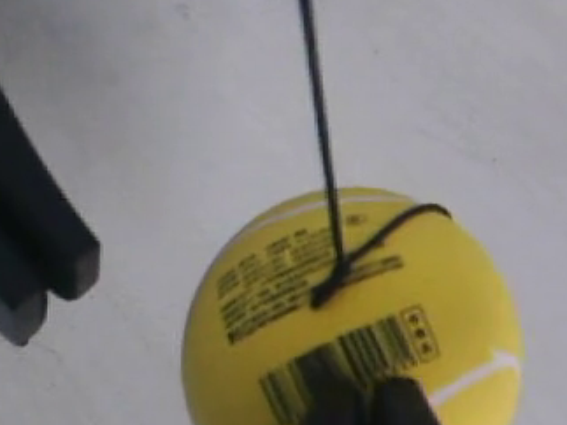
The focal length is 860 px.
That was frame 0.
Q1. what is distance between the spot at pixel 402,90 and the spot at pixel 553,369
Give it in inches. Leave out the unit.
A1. 4.3

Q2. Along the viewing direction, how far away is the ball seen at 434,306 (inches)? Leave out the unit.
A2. 4.5

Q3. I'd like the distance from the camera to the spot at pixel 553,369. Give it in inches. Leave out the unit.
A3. 8.9

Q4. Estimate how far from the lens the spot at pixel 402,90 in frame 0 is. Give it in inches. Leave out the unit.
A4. 11.4

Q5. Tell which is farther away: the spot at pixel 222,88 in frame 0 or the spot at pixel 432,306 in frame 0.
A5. spot at pixel 222,88 in frame 0

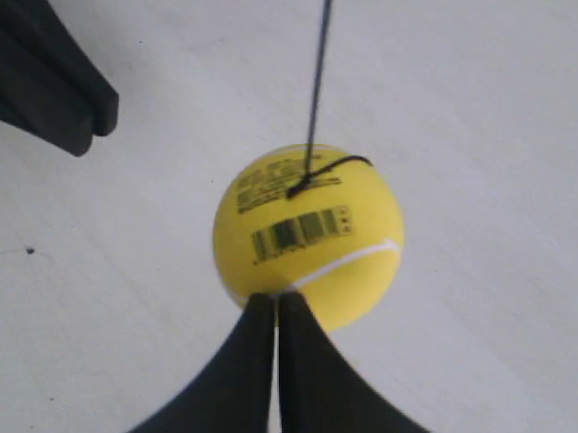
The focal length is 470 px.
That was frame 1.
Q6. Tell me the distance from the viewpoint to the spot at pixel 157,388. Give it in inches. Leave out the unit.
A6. 8.0

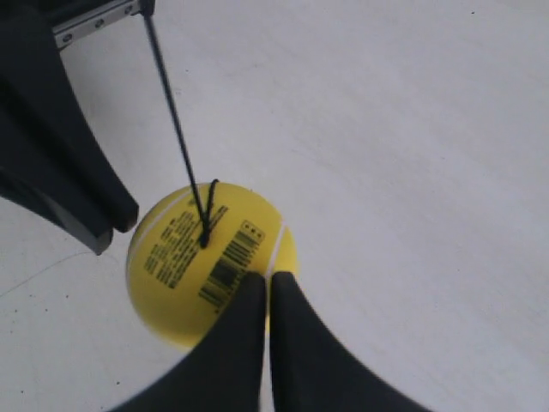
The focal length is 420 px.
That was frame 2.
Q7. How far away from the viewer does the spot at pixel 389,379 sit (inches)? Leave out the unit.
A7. 7.9

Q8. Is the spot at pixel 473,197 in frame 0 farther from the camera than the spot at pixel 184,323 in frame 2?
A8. Yes.

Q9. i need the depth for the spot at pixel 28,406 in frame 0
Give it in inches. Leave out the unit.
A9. 9.5

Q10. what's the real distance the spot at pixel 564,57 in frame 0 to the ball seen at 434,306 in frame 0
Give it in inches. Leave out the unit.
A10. 7.9

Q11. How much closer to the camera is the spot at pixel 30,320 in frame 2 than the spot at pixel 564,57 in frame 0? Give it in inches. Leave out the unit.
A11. 2.6

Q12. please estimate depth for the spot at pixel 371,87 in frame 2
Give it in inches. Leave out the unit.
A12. 12.4

